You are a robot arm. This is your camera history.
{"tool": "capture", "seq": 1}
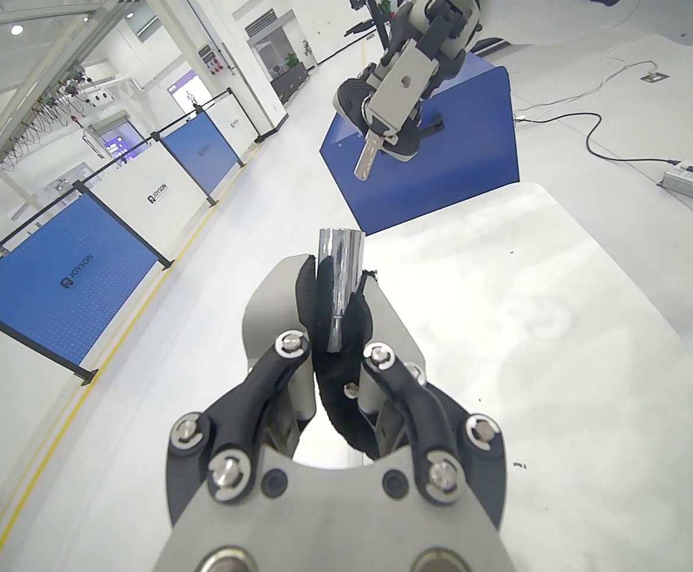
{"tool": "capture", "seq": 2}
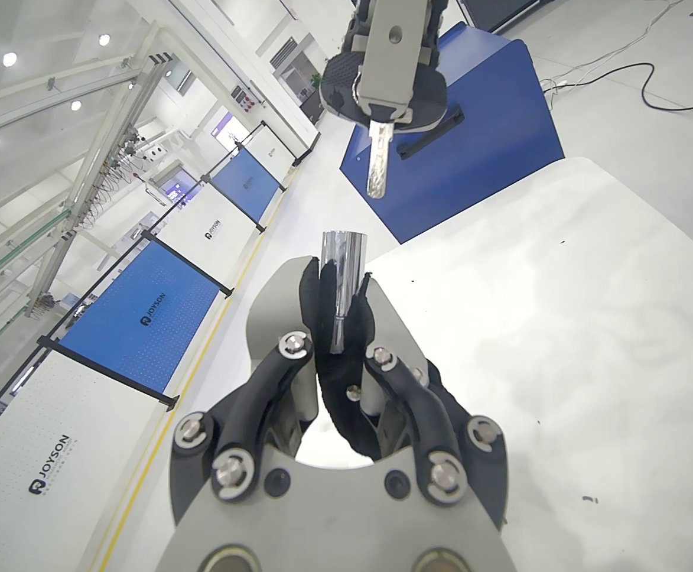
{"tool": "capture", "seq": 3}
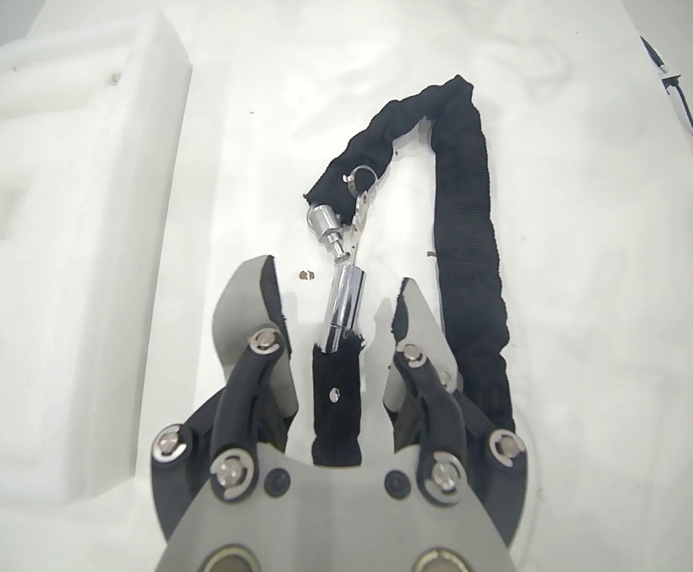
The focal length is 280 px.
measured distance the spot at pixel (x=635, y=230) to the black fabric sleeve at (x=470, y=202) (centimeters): 11.9
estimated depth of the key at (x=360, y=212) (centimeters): 17.9
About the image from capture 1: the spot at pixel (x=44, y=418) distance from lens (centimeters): 216.1
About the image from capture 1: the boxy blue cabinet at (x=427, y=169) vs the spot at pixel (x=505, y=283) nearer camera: spot at pixel (x=505, y=283)
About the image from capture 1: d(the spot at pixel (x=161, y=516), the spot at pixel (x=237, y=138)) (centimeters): 566.1
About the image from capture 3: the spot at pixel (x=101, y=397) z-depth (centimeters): 13.7
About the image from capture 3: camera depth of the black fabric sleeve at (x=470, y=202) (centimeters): 16.7
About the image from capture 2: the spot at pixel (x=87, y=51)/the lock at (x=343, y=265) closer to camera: lock at (x=343, y=265)
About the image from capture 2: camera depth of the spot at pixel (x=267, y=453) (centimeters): 6.5
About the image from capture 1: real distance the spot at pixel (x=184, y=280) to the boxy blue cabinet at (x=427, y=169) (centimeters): 276.2
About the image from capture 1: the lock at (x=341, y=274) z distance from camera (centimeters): 11.8
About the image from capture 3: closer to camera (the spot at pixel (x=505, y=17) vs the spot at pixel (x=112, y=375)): spot at pixel (x=112, y=375)
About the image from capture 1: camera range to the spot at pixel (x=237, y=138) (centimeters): 515.8
